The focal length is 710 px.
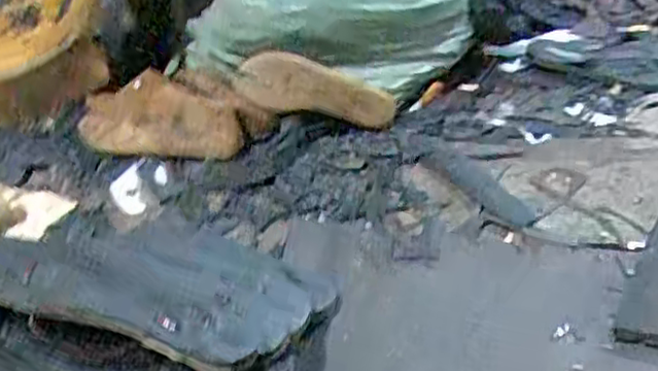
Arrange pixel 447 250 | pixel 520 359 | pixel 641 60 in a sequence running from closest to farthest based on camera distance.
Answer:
pixel 520 359 → pixel 447 250 → pixel 641 60

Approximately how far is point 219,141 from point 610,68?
624 millimetres

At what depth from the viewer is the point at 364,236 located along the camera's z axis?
82.9 cm

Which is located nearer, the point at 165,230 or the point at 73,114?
the point at 165,230

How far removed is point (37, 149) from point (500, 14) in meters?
0.780

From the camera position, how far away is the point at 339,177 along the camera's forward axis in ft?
2.947

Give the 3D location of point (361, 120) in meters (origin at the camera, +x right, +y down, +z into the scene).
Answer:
(0.047, -0.093, 1.010)

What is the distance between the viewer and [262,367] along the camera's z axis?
23.74 inches

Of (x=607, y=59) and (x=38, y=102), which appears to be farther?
(x=607, y=59)

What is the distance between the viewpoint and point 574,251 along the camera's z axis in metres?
0.765

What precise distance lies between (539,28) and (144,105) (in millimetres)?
723

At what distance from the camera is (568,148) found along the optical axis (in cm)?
94.9

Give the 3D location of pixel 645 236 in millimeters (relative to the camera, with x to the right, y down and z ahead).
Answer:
(347, 56, 777)

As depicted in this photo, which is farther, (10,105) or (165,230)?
(10,105)

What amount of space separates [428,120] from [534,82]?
21.2 cm

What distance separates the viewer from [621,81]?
42.91 inches

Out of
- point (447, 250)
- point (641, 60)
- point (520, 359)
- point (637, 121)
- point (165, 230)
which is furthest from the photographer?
point (641, 60)

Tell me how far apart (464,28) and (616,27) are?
321 mm

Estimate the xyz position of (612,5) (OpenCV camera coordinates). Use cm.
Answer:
(51.0, -32.3, 127.5)

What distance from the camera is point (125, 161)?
94.9 cm

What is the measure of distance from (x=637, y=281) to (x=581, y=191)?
164mm

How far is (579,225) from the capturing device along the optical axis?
2.631ft

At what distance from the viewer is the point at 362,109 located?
100.4 cm
